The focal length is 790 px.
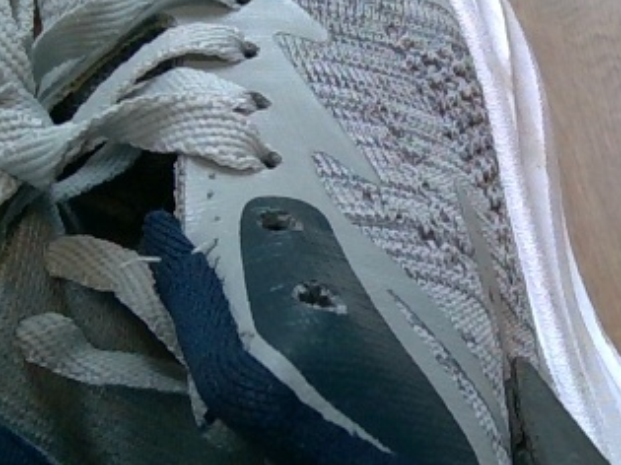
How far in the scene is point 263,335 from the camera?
0.069m

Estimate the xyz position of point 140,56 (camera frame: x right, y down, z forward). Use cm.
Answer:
(-2.3, -2.5, 11.3)

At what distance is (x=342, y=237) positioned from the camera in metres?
0.084

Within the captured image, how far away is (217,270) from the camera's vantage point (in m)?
0.076

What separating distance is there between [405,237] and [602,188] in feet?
1.781

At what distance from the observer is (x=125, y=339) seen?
105mm

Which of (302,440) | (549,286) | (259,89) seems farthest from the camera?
(549,286)

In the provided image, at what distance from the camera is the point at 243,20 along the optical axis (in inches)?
4.67

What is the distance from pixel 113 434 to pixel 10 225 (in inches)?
1.20

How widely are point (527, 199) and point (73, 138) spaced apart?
0.251 feet

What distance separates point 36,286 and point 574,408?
7.9 centimetres

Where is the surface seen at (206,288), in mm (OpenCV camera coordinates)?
(-9, 5, 74)

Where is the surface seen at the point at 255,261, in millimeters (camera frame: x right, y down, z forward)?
(-5, 3, 77)

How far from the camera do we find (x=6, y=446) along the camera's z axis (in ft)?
0.333

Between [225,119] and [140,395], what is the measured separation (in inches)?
1.46

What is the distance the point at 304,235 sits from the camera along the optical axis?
8.1 centimetres

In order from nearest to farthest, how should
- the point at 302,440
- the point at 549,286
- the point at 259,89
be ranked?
the point at 302,440
the point at 259,89
the point at 549,286

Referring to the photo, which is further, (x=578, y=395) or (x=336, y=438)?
(x=578, y=395)

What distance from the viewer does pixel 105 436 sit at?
4.22 inches

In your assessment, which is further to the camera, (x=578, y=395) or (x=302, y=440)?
(x=578, y=395)

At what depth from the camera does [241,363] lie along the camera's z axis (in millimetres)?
66
